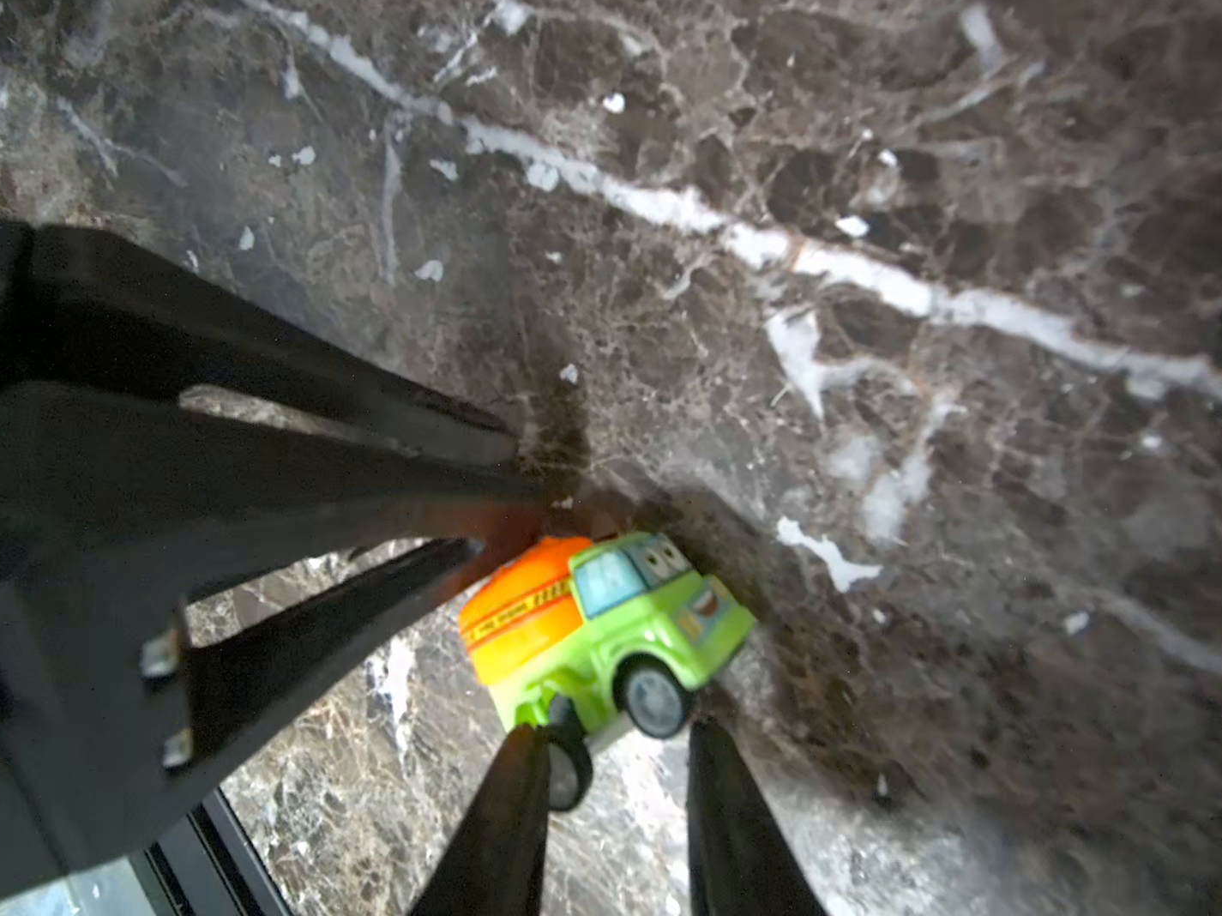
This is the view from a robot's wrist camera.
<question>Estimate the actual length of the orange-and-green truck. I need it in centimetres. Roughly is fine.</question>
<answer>5 centimeters</answer>
